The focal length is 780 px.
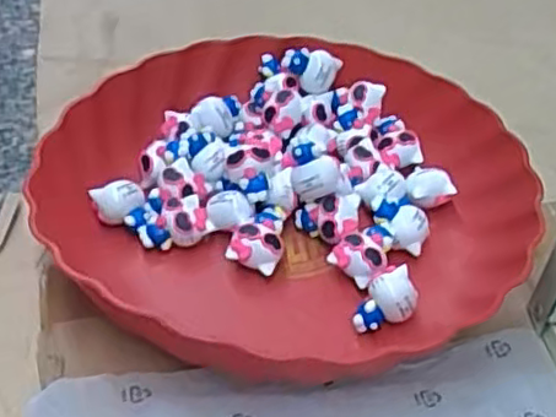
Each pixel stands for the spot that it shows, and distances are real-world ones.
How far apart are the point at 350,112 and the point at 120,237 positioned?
153mm

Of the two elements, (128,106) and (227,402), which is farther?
(128,106)

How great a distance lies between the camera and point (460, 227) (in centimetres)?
43.0

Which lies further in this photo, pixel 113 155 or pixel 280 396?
pixel 113 155

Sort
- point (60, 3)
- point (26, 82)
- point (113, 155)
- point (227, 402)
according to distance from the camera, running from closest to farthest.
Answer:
point (227, 402)
point (113, 155)
point (26, 82)
point (60, 3)

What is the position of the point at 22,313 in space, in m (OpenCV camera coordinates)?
(-0.121, 0.050, 0.375)

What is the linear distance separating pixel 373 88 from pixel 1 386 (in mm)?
264

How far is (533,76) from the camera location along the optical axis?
524mm

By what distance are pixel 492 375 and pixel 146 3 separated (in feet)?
1.238

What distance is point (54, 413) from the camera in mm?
326

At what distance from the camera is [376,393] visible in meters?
0.346

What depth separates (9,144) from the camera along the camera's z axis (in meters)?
0.468

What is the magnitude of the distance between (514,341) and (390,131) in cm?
15.1

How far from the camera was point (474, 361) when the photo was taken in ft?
1.187

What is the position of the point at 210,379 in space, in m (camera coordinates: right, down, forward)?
(-0.030, 0.075, 0.344)

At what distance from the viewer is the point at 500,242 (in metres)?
0.393

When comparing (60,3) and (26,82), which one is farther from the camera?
(60,3)

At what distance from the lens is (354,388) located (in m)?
0.348

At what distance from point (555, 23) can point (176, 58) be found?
29.2 cm

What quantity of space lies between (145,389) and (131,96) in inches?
7.01

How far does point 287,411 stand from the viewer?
1.099ft

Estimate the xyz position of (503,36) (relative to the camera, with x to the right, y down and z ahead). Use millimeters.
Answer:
(165, -126, 563)

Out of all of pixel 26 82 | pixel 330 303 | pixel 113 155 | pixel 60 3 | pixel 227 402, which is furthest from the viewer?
pixel 60 3
